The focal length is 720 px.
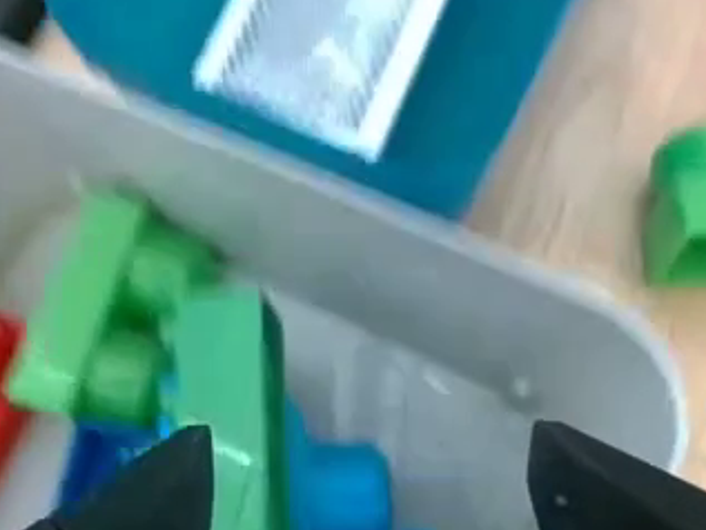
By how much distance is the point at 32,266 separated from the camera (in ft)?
0.753

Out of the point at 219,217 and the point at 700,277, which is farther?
the point at 700,277

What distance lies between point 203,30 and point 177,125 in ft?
0.313

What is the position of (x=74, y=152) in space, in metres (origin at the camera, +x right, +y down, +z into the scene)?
(-0.079, -0.032, 0.201)

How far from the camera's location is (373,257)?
0.539ft

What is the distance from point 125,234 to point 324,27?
0.306 feet

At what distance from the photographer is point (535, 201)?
23.1cm

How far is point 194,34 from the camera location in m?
0.236

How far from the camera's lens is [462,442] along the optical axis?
0.205 metres

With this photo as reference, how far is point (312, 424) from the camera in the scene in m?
0.210

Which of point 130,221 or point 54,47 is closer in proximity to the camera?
point 130,221

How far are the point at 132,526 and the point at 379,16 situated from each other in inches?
7.77

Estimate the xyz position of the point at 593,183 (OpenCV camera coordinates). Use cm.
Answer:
(7.4, -2.5, 23.2)

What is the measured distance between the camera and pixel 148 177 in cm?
18.9

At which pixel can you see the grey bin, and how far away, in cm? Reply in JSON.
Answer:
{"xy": [560, 348], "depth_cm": 16.1}

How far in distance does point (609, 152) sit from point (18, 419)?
197 millimetres

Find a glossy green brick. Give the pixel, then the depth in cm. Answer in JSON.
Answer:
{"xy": [239, 437], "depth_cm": 14.2}

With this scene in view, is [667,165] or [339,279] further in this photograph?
[667,165]

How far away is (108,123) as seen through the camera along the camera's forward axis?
6.82 inches
